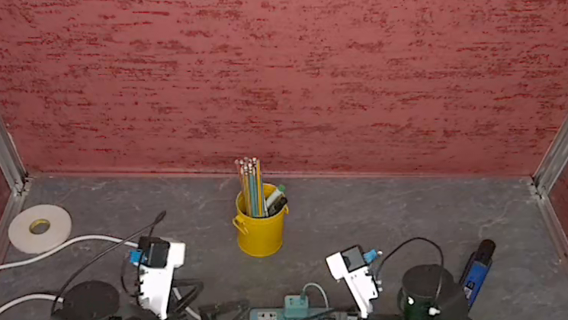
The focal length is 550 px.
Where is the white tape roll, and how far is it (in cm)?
(27, 234), 112.0 cm
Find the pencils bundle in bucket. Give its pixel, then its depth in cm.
(252, 207), 104.2 cm
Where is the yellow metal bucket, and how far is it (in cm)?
(261, 237), 106.1 cm
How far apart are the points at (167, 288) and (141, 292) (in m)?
0.030
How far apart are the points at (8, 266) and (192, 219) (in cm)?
36.9
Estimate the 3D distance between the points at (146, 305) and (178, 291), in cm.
34.8
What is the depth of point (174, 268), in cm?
63.7
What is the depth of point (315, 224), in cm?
115.3
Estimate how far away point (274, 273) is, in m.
1.068
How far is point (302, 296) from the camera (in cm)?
93.4
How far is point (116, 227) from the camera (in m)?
1.147
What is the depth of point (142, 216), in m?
1.165
